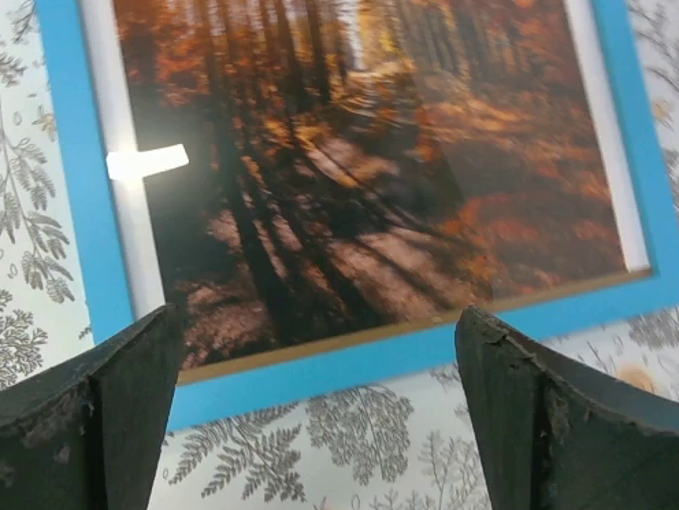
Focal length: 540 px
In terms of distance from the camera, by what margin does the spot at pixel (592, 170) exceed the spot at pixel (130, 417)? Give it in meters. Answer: 0.225 meters
